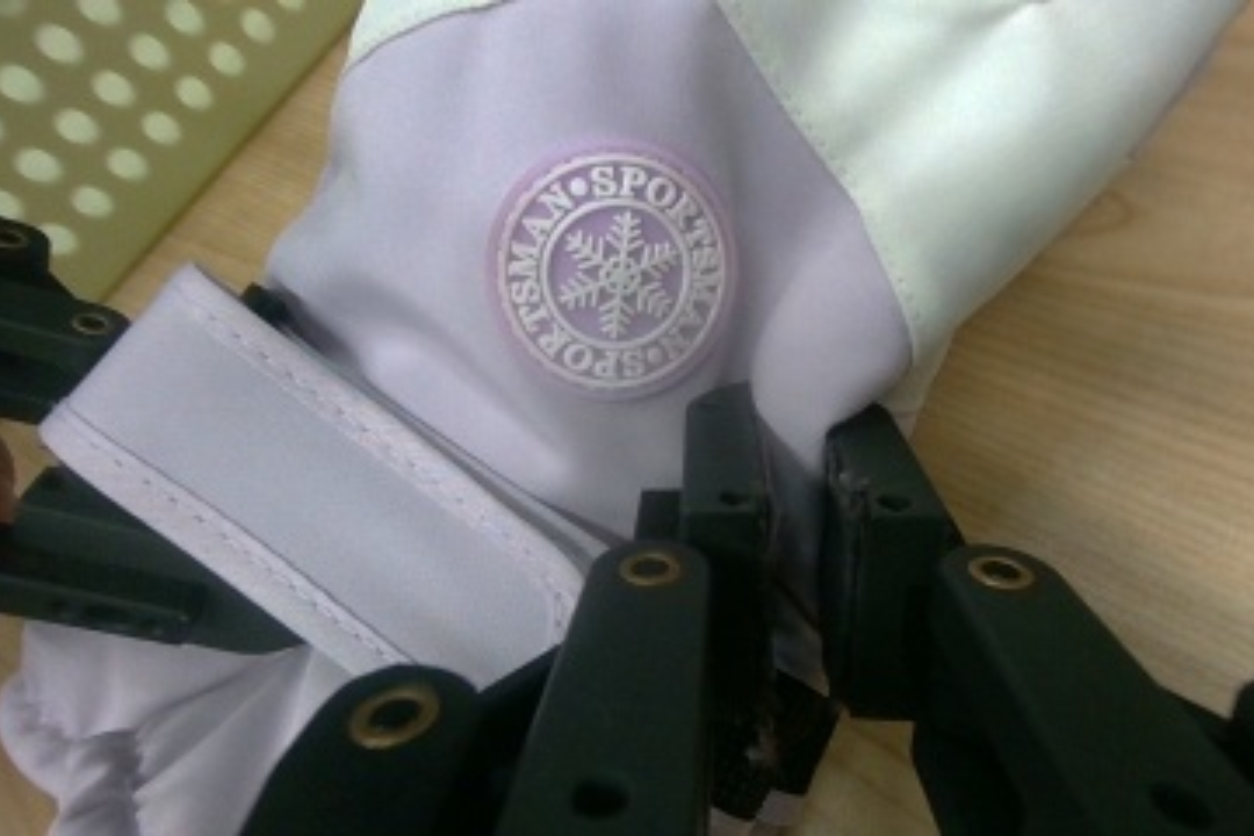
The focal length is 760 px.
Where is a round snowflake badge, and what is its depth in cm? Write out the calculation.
Location: (611, 266)
Opposite edges: (613, 151), (613, 391)
Size in the image = 391 - 151 = 240 px
Real size ≈ 2.6 cm
Distance = focal length * real size / size in the image = 760 * 2.6 / 240 = 8.2 cm
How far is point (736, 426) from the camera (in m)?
0.087
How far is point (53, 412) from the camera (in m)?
0.079
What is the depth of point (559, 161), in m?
0.080
